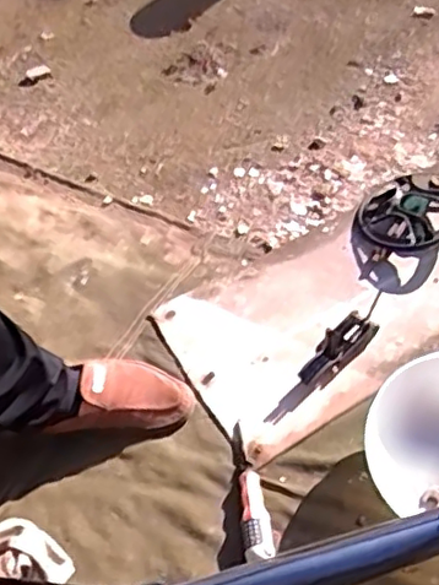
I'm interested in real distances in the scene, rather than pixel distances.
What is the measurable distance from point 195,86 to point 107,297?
0.51 metres

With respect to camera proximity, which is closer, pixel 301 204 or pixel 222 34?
pixel 301 204

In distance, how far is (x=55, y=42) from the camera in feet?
5.17

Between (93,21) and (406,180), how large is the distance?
2.762 feet

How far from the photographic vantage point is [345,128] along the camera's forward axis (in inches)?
48.74

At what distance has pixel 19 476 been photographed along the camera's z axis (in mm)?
975

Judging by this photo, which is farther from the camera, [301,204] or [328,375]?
[301,204]

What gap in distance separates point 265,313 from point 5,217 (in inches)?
19.92

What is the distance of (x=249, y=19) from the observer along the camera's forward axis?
4.931 ft

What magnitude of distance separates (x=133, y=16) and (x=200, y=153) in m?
0.56

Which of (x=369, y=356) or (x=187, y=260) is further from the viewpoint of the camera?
(x=187, y=260)

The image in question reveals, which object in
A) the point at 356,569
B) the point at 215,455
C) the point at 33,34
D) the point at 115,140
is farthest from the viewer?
the point at 33,34

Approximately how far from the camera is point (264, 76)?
1405mm

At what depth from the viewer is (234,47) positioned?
144.3 centimetres

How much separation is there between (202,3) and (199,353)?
901 mm

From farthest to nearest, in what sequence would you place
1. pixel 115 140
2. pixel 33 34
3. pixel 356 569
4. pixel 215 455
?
pixel 33 34 > pixel 115 140 > pixel 215 455 > pixel 356 569

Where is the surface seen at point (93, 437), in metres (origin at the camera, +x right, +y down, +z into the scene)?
(-0.166, 0.194, 0.972)

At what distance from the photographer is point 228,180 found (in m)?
1.24

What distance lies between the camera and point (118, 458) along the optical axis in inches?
37.10

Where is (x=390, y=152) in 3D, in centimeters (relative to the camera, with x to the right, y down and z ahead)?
(28.4, -23.1, 118.9)

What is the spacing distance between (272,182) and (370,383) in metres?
0.43

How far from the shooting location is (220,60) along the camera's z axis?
1434 mm

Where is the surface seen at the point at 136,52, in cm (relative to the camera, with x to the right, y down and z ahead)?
(-16.5, -48.5, 150.8)
